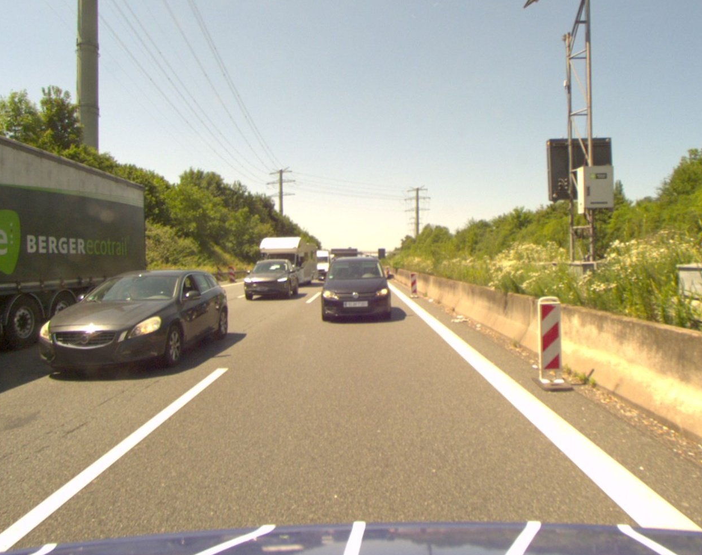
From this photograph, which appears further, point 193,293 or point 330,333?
point 330,333

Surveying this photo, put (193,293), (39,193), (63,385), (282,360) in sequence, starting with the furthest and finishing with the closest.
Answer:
(39,193), (193,293), (282,360), (63,385)

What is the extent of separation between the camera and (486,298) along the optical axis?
11450 mm

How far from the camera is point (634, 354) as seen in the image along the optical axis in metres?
5.20

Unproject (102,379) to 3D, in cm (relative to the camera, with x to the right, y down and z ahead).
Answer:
(-329, 135, 697)

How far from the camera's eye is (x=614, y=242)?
50322mm

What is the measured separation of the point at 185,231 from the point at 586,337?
5394cm

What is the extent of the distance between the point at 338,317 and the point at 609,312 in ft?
24.1

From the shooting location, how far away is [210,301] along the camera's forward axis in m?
9.75

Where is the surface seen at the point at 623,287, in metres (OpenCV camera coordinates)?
(3.24, 0.12, 6.06)

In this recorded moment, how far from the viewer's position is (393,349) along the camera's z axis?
9.43 meters

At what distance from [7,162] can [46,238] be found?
1710 millimetres

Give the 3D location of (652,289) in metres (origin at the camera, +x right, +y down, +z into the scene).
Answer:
(3.16, 0.13, 5.32)

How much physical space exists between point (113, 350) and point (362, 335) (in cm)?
550

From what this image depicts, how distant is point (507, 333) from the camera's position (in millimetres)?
9455

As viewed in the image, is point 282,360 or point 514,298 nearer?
point 282,360

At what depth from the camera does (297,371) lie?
309 inches

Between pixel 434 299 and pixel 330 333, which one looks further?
pixel 434 299

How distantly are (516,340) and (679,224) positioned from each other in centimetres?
4084

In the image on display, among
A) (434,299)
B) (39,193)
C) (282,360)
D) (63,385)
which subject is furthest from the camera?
(434,299)

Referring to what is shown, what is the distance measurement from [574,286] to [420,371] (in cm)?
249

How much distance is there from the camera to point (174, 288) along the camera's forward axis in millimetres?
9184

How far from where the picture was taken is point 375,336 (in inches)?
435
